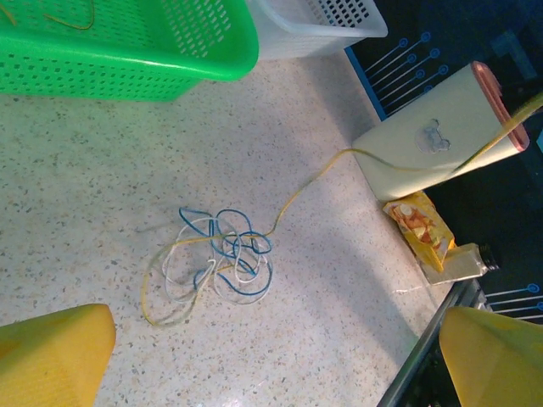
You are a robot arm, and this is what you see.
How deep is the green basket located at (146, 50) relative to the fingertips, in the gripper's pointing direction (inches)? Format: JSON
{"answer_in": 6.7}
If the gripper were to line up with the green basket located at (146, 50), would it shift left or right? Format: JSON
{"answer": "left"}
